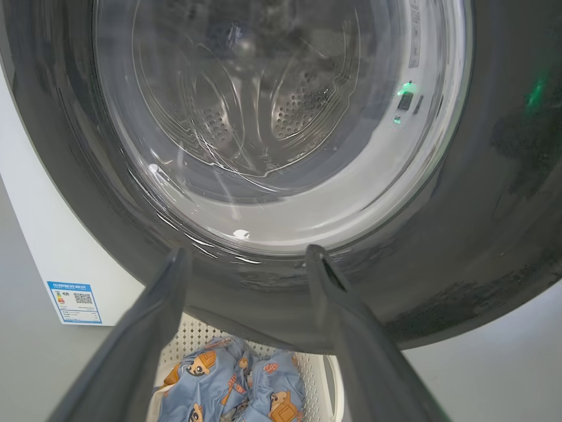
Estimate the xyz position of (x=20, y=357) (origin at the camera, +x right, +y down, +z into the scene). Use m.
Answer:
(-0.430, 0.244, 0.428)

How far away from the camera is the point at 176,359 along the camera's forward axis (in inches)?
18.21

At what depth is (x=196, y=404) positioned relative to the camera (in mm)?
362

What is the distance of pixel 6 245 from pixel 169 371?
0.530 meters

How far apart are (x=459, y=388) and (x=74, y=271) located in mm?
697

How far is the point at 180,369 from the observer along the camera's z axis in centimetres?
41.3

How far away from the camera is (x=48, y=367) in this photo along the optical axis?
427mm

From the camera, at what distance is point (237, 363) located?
43.0cm

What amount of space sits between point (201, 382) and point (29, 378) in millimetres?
291

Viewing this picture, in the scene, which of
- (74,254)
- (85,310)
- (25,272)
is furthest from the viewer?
(25,272)

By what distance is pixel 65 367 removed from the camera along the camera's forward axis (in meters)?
0.434

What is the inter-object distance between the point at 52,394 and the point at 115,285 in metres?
0.187

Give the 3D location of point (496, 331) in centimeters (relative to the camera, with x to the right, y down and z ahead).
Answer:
(49.7, 27.9, 69.3)

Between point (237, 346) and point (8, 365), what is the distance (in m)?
0.373

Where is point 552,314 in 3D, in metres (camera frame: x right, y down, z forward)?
(0.709, 0.269, 0.777)

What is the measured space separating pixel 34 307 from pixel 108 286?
22.7 cm

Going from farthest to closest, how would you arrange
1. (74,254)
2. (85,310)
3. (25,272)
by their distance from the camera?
(25,272), (85,310), (74,254)

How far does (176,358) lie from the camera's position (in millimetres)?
462

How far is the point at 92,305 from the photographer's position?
1.465 feet

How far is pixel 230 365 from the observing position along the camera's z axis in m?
0.408

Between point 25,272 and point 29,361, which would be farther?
point 25,272

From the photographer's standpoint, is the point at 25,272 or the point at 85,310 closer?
the point at 85,310
